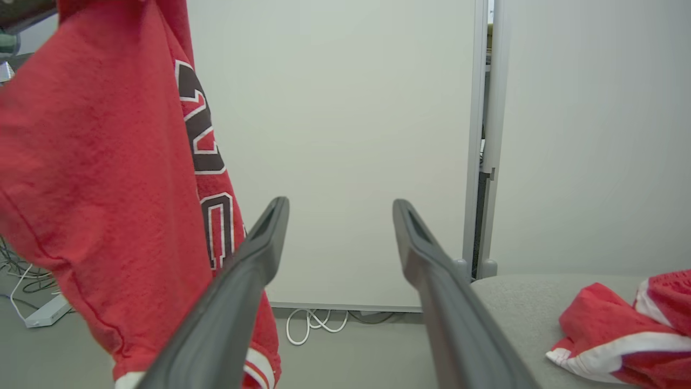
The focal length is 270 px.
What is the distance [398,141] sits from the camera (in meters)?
0.689

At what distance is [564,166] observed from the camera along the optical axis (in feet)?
2.125

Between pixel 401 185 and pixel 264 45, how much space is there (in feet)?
1.660

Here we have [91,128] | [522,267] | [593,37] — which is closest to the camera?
[91,128]

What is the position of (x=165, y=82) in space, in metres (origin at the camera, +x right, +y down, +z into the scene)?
(-0.109, -0.068, 0.159)

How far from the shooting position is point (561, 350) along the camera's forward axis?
29.3 centimetres

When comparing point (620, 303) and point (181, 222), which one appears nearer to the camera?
point (181, 222)

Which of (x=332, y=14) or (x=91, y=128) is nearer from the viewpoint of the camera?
(x=91, y=128)

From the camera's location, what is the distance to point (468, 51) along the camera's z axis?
0.614 meters

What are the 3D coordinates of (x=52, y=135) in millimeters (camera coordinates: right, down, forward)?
(-138, -27, 118)

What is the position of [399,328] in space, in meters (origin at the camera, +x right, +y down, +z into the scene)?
(0.177, 0.431, 0.835)

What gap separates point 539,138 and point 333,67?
54.2 centimetres

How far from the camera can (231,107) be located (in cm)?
71.9

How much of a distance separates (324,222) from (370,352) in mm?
397

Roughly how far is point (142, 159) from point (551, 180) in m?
0.828

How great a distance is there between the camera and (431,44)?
620mm

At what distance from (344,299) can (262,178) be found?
0.450 metres

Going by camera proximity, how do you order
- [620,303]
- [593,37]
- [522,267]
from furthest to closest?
[522,267] → [593,37] → [620,303]

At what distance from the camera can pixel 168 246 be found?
0.496ft

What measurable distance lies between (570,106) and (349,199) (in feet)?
1.934

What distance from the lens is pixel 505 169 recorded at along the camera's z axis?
67.1cm

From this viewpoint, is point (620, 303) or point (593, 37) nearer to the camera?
point (620, 303)

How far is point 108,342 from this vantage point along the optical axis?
0.130m
